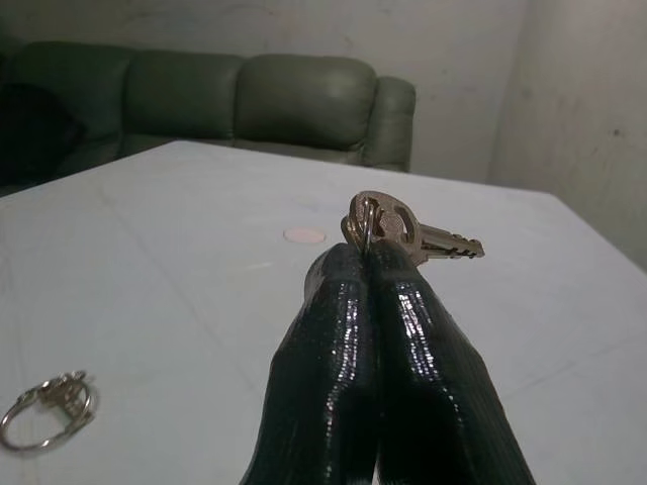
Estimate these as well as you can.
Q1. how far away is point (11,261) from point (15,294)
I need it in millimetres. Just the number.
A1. 64

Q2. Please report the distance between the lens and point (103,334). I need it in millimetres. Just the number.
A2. 278

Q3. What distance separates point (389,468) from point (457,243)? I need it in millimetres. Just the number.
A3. 88

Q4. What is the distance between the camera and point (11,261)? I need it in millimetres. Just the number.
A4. 359

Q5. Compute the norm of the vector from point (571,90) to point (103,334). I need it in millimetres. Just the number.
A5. 1090

